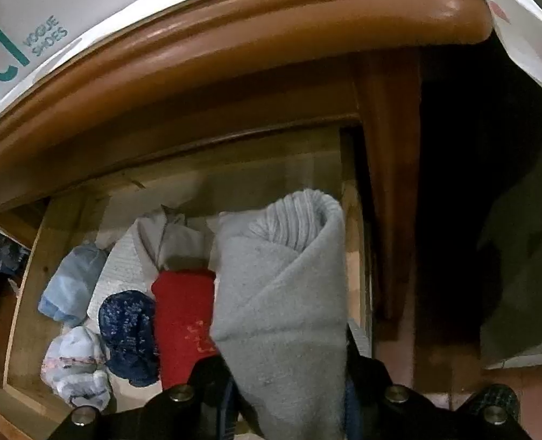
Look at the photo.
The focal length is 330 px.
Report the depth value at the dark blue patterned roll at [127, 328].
23.5 cm.
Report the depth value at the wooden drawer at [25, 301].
29.3 cm.
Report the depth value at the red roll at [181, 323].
22.7 cm.
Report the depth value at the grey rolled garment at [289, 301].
8.4 cm.
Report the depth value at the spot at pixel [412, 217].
21.9 cm.
